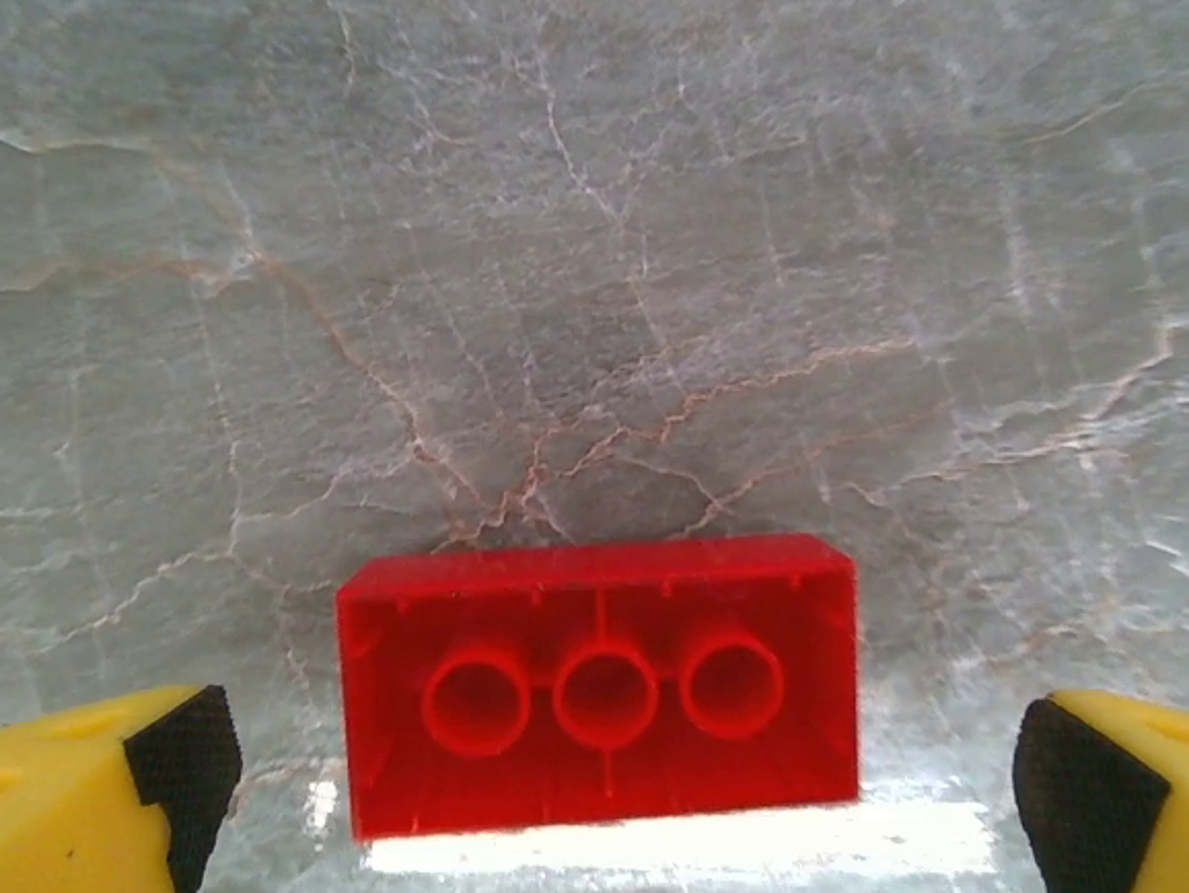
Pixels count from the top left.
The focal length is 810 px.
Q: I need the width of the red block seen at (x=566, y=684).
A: I'd put it at 1.4 in.
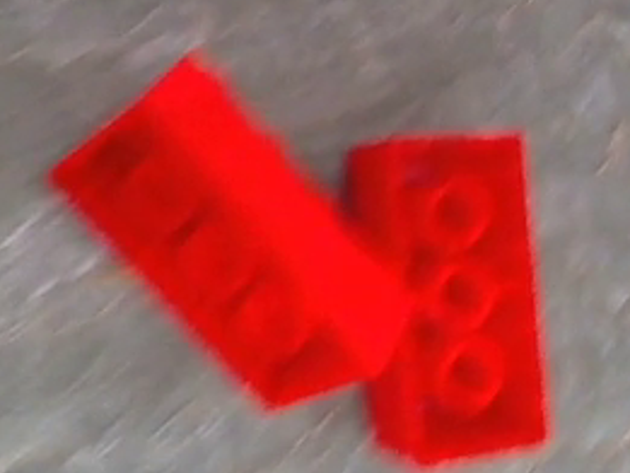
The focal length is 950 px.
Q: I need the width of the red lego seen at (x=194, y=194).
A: I'd put it at 1.4 in.
